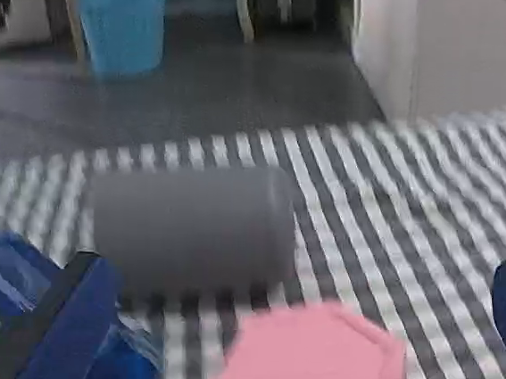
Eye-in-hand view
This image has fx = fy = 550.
Starting from the middle of the photo, should the arm slide right or left to touch the blue plastic bottle seen at <11, 297>?
=> left
If I poke the blue plastic bottle seen at <11, 297> on its left side, will it slide toward the centre of the photo?
=> yes
